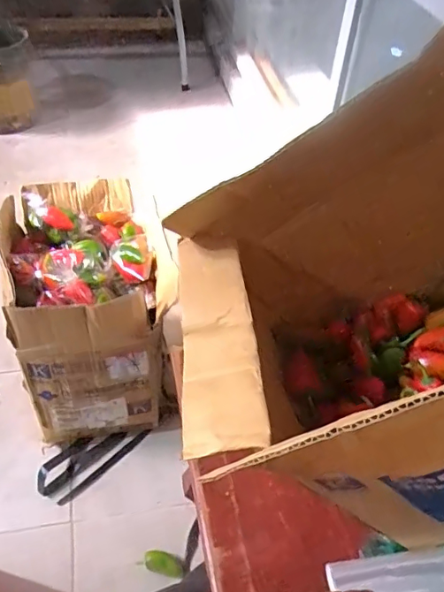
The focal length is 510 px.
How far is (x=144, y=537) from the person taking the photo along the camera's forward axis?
1006mm

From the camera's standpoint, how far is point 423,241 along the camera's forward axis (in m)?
0.595

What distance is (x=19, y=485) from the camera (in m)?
1.065

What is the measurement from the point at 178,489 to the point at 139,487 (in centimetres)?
8.4

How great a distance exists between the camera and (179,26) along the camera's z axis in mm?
2490

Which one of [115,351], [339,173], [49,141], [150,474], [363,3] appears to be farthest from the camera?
[49,141]

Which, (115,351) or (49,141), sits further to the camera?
(49,141)

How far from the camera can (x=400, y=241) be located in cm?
59.8

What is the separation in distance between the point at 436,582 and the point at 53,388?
2.384 feet

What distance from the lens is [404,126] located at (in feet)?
1.576

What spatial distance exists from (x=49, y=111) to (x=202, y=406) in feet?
8.628

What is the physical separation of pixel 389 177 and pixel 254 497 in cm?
40.7

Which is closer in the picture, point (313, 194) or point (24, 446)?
point (313, 194)

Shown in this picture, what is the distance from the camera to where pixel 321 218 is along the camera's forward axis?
0.563 metres

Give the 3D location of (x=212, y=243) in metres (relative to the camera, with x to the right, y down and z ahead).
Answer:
(-0.010, -0.056, 0.553)

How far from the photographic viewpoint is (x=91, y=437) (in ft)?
3.716

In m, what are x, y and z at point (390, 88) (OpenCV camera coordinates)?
(0.137, -0.168, 0.432)

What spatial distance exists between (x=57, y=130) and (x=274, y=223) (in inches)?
71.18

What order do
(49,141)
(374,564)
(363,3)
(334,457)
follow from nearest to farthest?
(334,457), (374,564), (363,3), (49,141)

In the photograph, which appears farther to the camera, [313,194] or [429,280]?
[429,280]

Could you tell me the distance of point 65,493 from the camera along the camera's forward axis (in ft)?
3.464

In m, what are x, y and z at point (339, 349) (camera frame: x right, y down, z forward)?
(0.145, 0.067, 0.641)

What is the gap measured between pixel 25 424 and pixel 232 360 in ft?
3.112
